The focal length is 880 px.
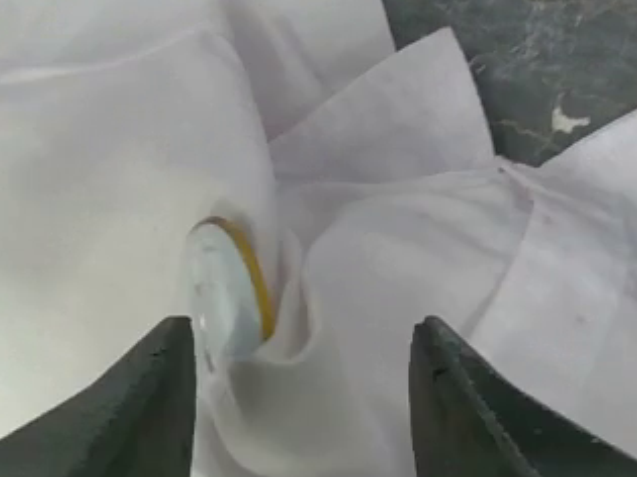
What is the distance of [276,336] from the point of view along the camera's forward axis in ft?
0.568

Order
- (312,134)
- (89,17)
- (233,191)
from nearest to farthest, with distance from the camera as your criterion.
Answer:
(233,191) < (312,134) < (89,17)

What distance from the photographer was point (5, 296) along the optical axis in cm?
23.2

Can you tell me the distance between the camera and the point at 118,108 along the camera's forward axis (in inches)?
8.68

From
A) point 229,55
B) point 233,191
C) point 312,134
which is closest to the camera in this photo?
point 233,191

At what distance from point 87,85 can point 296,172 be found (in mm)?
66

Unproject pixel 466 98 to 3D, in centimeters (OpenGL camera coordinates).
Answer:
(4.4, 4.2, -26.0)

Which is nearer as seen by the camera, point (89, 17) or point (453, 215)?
point (453, 215)

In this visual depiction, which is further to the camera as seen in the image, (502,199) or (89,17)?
(89,17)

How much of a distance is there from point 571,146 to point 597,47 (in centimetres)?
3.2

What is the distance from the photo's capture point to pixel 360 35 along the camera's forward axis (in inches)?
10.97

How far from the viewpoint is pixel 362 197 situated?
8.49 inches

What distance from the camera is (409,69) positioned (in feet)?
0.863

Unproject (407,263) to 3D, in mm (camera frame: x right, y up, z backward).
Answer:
(20, -6, -197)

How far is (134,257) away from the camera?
0.698ft

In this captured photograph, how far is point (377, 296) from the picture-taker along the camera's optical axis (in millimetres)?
191

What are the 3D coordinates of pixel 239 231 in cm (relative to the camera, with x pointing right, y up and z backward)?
(-1.7, 0.1, -18.3)

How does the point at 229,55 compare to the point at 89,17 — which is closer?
the point at 229,55

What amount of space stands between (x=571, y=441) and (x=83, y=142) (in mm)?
162

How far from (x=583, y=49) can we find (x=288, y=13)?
0.094 m

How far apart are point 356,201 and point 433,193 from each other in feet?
0.061

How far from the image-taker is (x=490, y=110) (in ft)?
0.888

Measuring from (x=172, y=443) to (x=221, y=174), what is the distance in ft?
0.302
